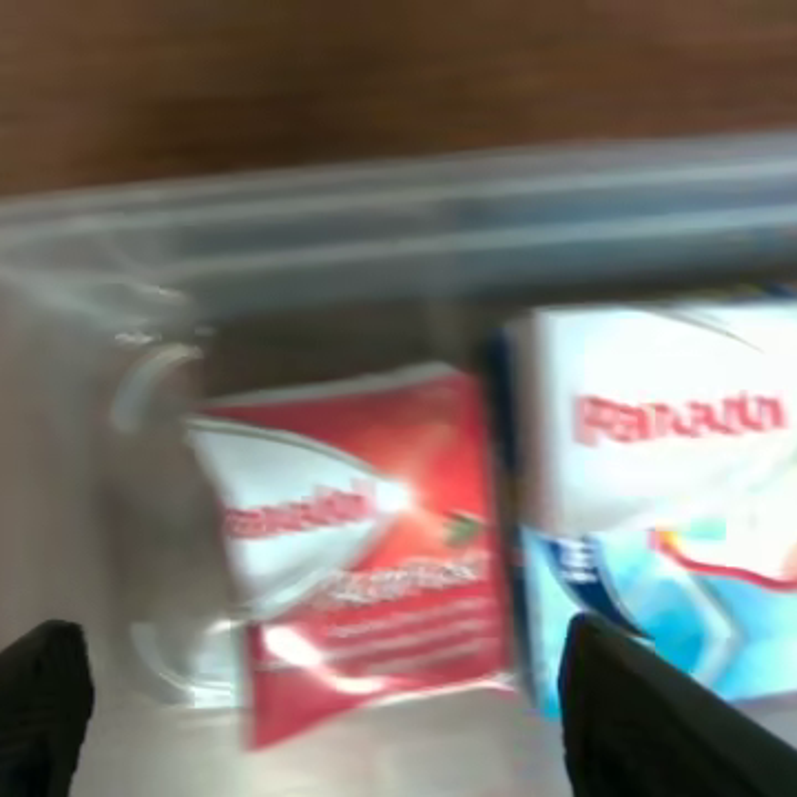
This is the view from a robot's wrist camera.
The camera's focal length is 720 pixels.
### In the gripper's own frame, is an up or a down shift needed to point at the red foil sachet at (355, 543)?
down

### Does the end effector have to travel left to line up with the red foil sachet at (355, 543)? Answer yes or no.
No.

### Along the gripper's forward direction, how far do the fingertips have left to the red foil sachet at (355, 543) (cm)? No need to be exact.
7

